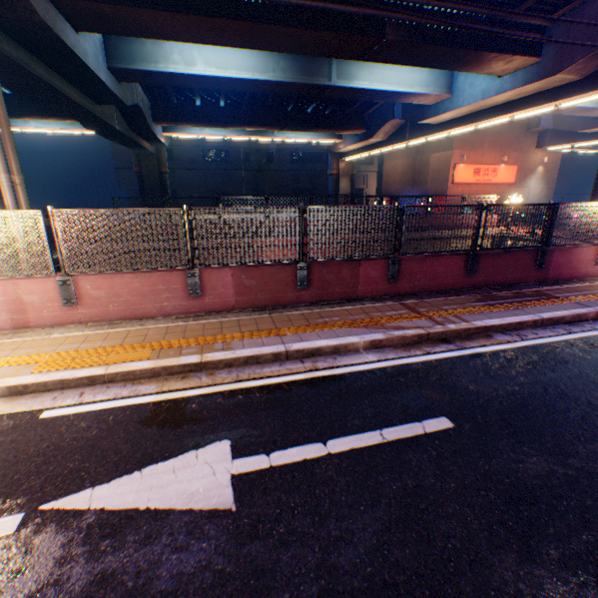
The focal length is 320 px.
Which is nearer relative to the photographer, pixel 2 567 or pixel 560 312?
pixel 2 567

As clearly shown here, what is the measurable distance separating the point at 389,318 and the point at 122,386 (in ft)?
16.4

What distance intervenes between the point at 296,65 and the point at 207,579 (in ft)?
62.5

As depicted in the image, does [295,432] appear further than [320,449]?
Yes

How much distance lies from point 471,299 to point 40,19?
13.5m

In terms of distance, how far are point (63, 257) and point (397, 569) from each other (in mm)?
6762

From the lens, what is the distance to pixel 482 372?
5098 mm

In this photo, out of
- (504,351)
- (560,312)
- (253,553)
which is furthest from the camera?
(560,312)

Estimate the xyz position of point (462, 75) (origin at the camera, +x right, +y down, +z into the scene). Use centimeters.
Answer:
(890, -1215, 1699)

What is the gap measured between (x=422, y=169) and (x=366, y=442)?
3305 centimetres

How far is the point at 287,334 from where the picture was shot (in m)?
6.01

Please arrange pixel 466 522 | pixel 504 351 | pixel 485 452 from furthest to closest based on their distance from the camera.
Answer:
pixel 504 351 → pixel 485 452 → pixel 466 522

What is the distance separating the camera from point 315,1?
10490mm

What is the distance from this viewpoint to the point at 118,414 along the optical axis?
13.9 feet

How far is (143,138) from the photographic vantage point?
1053 inches

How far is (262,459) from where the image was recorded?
3.50m

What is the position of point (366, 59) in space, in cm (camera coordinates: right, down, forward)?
(282, -994, 1301)

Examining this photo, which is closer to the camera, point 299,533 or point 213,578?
point 213,578

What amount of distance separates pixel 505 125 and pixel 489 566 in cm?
3488

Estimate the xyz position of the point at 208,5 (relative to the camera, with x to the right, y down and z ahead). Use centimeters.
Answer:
(-284, -919, 983)

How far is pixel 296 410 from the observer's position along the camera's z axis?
426 cm

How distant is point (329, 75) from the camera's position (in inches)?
636

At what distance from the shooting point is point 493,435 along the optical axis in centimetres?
379
